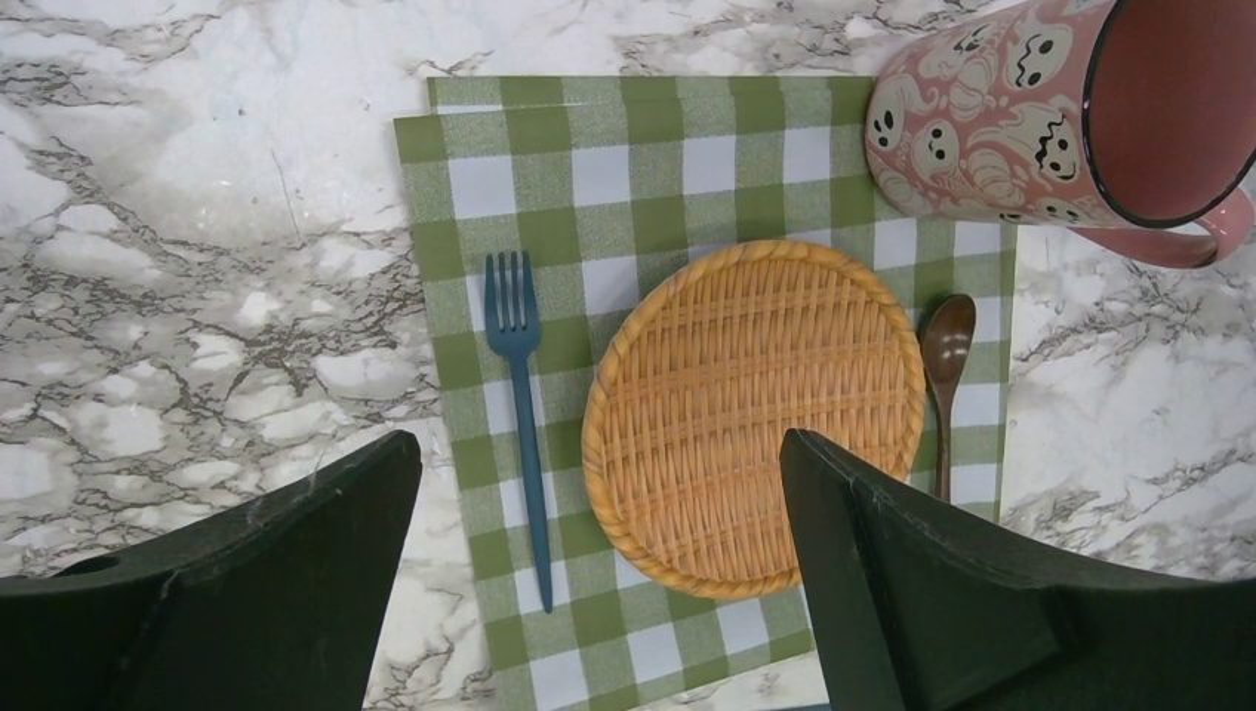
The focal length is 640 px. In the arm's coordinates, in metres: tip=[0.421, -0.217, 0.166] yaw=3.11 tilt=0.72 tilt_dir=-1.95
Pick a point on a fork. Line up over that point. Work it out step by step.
Fork: pixel (511, 317)
Going straight down, the gripper lands at: (521, 345)
Offset right in the picture ≈ -0.003 m
Offset up in the picture ≈ 0.012 m
Picture right, in the arm's axes = (cos(yaw), sin(yaw)) = (cos(3.11), sin(3.11)) = (-1.000, 0.032)
Picture up, in the arm's axes = (-sin(yaw), cos(yaw)) = (-0.032, -1.000)
Move = offset right · picture right + offset up · picture up = -0.003 · (-1.000, 0.032) + 0.012 · (-0.032, -1.000) = (0.003, -0.012) m
Goal = tip + move = (0.421, -0.217) + (0.003, -0.012) = (0.424, -0.229) m
Length of the move = √(0.003² + (-0.012)²) = 0.012 m
Lined up to begin with (within 0.02 m)? 0.012 < 0.02, so yes
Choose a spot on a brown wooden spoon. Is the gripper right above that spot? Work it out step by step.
Brown wooden spoon: pixel (953, 319)
Going straight down, the gripper lands at: (521, 345)
Offset right in the picture ≈ 0.220 m
Offset up in the picture ≈ 0.005 m
Picture right, in the arm's axes = (cos(yaw), sin(yaw)) = (cos(3.11), sin(3.11)) = (-1.000, 0.032)
Picture up, in the arm's axes = (-sin(yaw), cos(yaw)) = (-0.032, -1.000)
Move = offset right · picture right + offset up · picture up = 0.220 · (-1.000, 0.032) + 0.005 · (-0.032, -1.000) = (-0.220, 0.002) m
Goal = tip + move = (0.421, -0.217) + (-0.220, 0.002) = (0.201, -0.215) m
Length of the move = √((-0.220)² + 0.002²) = 0.220 m
Lined up (within 0.02 m)? 0.220 ≥ 0.02, so no
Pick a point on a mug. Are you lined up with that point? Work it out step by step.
Mug: pixel (1061, 114)
Going straight down, the gripper lands at: (521, 345)
Offset right in the picture ≈ 0.160 m
Offset up in the picture ≈ 0.086 m
Picture right, in the arm's axes = (cos(yaw), sin(yaw)) = (cos(3.11), sin(3.11)) = (-1.000, 0.032)
Picture up, in the arm's axes = (-sin(yaw), cos(yaw)) = (-0.032, -1.000)
Move = offset right · picture right + offset up · picture up = 0.160 · (-1.000, 0.032) + 0.086 · (-0.032, -1.000) = (-0.163, -0.081) m
Goal = tip + move = (0.421, -0.217) + (-0.163, -0.081) = (0.258, -0.298) m
Length of the move = √((-0.163)² + (-0.081)²) = 0.182 m
Lined up (within 0.02 m)? 0.182 ≥ 0.02, so no
